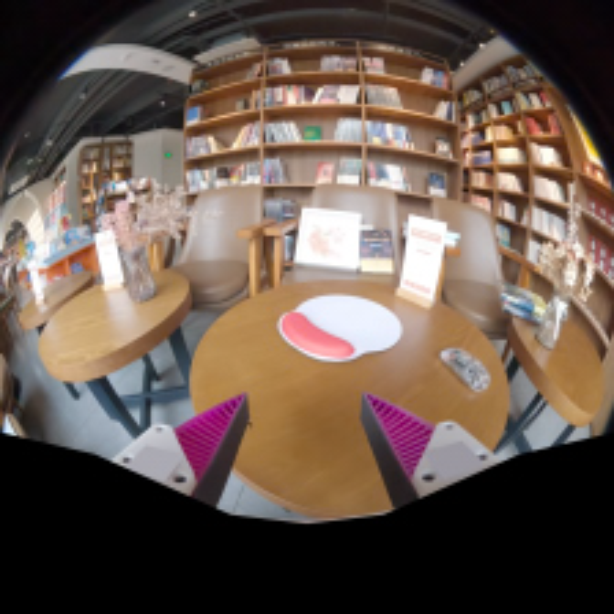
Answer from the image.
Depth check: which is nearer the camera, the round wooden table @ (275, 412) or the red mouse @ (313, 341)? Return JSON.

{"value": "round wooden table"}

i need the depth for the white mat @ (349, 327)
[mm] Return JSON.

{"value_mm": 486}

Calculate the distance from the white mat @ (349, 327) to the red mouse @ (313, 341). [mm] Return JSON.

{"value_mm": 102}

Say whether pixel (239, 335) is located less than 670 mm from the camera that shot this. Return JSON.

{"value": true}

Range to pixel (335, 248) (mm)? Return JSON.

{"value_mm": 1124}

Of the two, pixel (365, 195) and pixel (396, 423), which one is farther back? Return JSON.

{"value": "pixel (365, 195)"}

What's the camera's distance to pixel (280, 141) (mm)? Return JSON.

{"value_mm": 1713}

